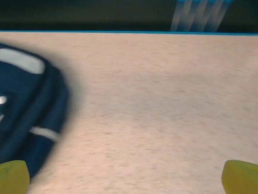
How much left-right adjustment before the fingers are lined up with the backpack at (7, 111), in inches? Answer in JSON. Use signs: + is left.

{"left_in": 7.3}

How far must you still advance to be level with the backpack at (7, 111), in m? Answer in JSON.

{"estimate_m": 0.200}

